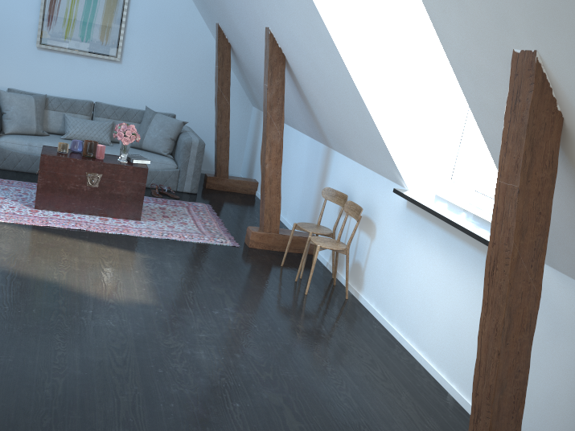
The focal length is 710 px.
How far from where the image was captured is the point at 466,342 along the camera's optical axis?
4.04 meters

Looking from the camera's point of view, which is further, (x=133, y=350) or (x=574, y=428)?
(x=133, y=350)

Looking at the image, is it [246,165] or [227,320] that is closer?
[227,320]

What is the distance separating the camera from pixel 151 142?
788cm

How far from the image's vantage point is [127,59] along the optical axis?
27.9 ft

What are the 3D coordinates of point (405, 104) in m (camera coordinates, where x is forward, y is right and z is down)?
(4.70, 0.77, -0.73)

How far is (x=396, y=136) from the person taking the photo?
474 cm

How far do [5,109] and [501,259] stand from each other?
6.13 meters

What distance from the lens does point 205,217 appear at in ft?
22.7

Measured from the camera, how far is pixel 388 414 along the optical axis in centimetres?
373

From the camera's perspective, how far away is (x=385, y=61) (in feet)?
15.0

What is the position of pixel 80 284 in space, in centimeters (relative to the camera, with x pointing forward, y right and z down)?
(462, -136, 45)

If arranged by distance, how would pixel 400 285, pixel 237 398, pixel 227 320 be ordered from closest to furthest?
pixel 237 398
pixel 227 320
pixel 400 285

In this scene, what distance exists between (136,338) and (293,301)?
1439mm

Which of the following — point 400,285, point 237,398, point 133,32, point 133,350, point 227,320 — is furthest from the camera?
point 133,32

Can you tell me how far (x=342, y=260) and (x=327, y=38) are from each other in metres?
1.96

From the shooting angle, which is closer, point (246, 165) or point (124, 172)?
point (124, 172)

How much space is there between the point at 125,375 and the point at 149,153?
180 inches

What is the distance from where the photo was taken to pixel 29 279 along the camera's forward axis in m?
4.52

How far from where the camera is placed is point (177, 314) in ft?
14.6

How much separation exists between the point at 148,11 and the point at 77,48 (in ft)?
3.11

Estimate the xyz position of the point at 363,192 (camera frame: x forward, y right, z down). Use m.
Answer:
(5.57, 0.59, -0.18)

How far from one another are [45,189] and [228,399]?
3294 mm
